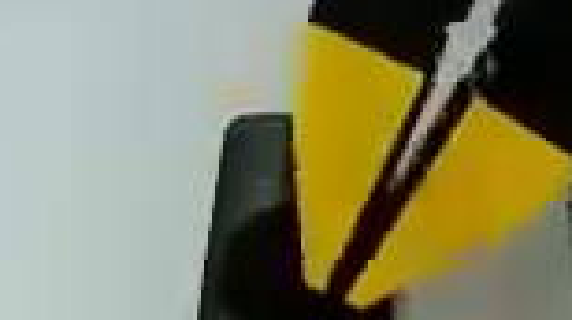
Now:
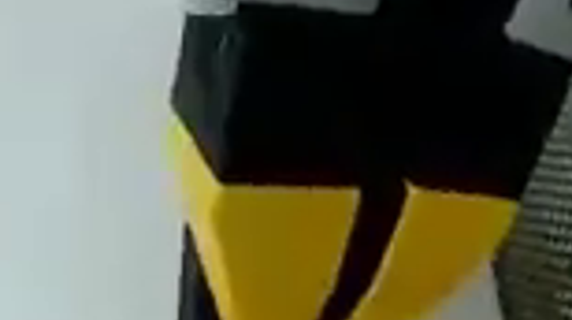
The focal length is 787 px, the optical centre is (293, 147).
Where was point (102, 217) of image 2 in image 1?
[200, 117]
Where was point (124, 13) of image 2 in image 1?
out of view
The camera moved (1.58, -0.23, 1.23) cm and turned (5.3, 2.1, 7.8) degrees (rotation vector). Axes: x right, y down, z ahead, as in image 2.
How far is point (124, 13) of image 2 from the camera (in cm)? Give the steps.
Same point in image 1: out of view, so can't triangulate
Estimated depth ≈ 25.9 cm
